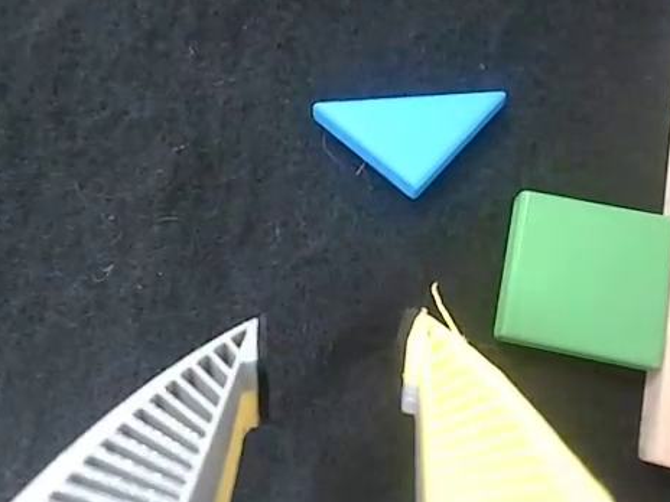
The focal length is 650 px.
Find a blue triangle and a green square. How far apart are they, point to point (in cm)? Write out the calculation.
Blue triangle: pixel (410, 133), depth ≈ 16.2 cm
Green square: pixel (584, 277), depth ≈ 14.8 cm
Gap in the image plane ≈ 5.0 cm
Depth gap = 16.2 - 14.8 = 1.4 cm
Total distance = √(gap in the image plane² + depth gap²) = √(5.0² + 1.4²) = 5.2 cm
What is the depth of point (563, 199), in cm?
15.2
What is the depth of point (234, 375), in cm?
11.4
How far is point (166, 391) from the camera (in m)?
0.108
